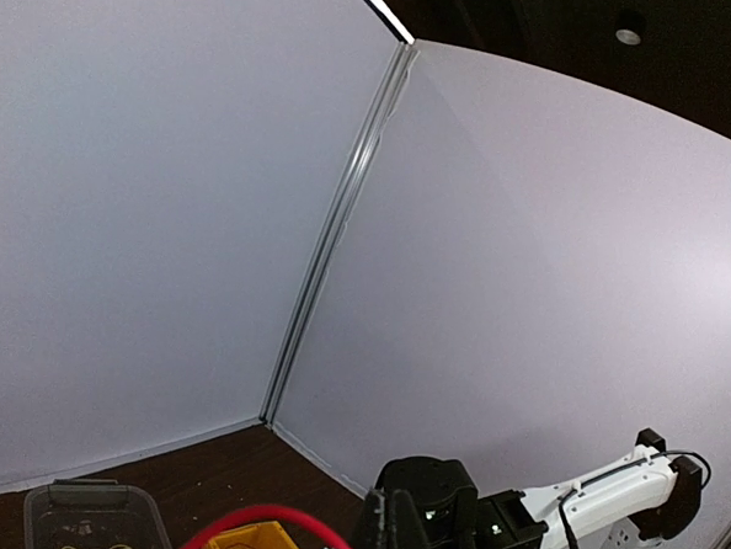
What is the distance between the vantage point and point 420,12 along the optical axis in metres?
2.611

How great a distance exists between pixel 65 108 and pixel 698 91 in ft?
10.216

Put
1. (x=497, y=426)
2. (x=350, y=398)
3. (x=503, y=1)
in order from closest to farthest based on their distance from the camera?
(x=497, y=426)
(x=350, y=398)
(x=503, y=1)

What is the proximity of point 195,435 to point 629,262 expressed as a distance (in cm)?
91.9

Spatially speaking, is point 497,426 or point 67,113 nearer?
point 67,113

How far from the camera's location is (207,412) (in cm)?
80.7

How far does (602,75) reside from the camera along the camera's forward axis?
8.129 ft

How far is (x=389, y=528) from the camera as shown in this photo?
71 mm

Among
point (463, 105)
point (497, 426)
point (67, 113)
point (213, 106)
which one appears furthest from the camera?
point (463, 105)

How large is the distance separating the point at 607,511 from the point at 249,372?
757 millimetres

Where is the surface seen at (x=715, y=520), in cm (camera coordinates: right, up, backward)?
(64.4, -44.7, -47.5)

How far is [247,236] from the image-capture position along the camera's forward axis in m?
0.734

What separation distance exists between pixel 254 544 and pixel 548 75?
992 millimetres

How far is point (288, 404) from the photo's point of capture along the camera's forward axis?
0.960m

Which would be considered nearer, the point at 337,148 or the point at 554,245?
the point at 554,245

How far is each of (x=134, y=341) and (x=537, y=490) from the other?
611 millimetres

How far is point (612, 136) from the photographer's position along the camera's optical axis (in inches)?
25.12

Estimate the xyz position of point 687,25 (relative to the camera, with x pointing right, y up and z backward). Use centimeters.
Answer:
(175.3, 141.8, -152.7)

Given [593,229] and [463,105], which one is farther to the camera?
[463,105]

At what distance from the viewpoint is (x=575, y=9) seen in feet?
6.667

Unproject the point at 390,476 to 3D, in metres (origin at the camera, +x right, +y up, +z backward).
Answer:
(0.018, -0.153, -0.287)

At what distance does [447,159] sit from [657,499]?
2.253ft

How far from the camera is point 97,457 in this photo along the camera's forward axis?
1.930ft
